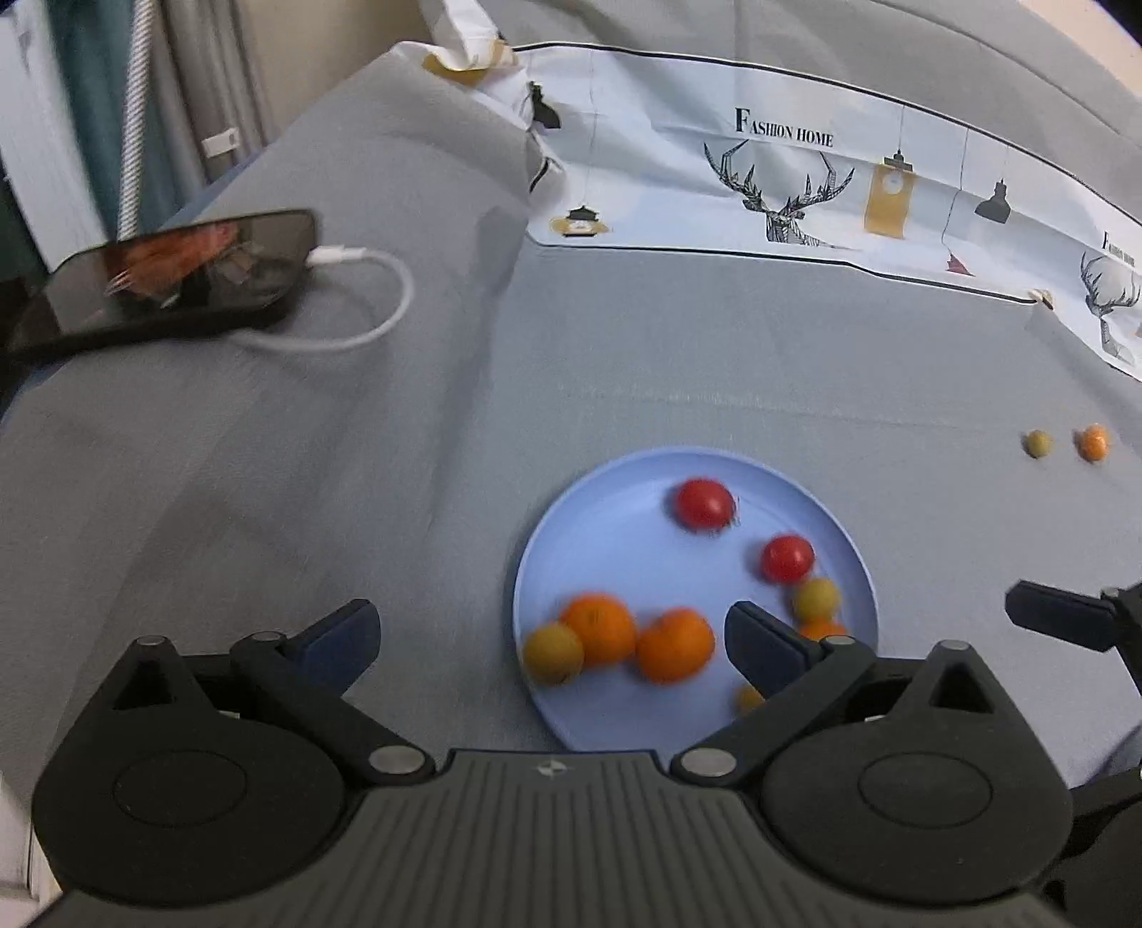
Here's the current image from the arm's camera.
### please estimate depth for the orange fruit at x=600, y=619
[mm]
Depth: 243 mm.

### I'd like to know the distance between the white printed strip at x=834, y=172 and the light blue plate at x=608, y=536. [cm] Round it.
Looks like 54 cm.

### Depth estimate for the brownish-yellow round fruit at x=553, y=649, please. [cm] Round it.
About 23 cm from the camera.

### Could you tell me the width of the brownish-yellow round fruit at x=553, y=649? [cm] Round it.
3 cm

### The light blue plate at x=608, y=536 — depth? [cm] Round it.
The depth is 30 cm.

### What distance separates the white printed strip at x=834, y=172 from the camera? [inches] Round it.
Estimated at 20 in.

